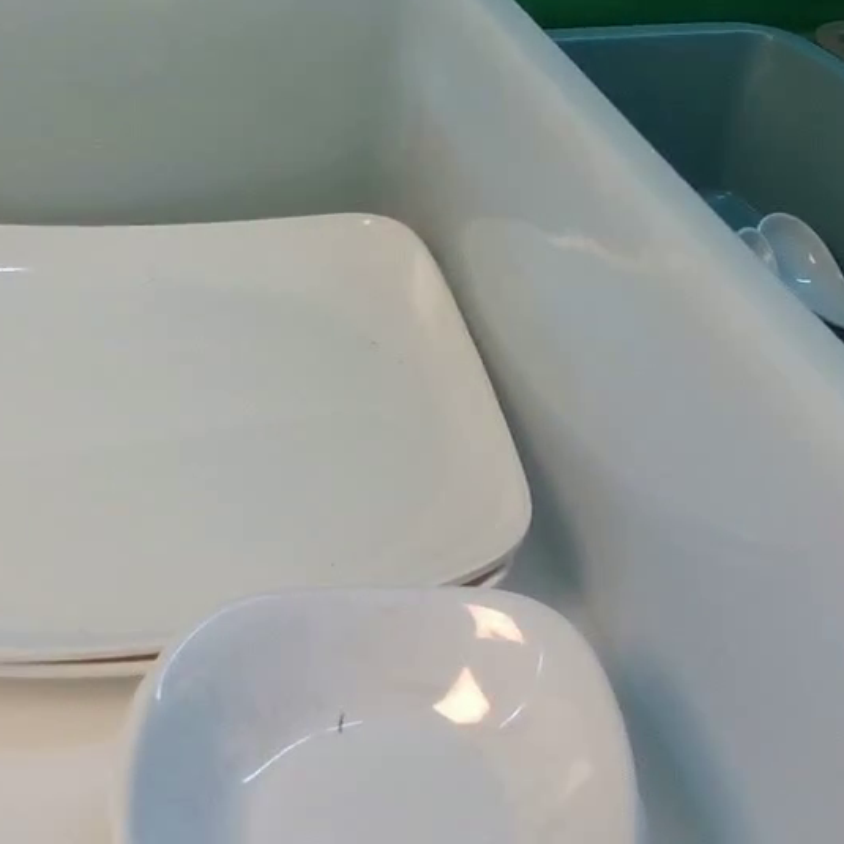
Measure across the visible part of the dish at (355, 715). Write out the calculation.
Real span ≈ 12.5 cm
Edges: (130, 716), (619, 716)
Apparent span = 619 - 130 = 489 px
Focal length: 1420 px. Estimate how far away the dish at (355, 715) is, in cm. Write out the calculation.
Depth = focal length · real span / apparent span = 1420 · 12.5 / 489 = 36.3 cm
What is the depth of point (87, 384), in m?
0.512
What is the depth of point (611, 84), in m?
0.717
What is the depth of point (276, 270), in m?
0.582
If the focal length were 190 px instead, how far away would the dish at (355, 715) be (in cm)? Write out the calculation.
Depth = focal length · real span / apparent span = 190 · 12.5 / 489 = 4.9 cm
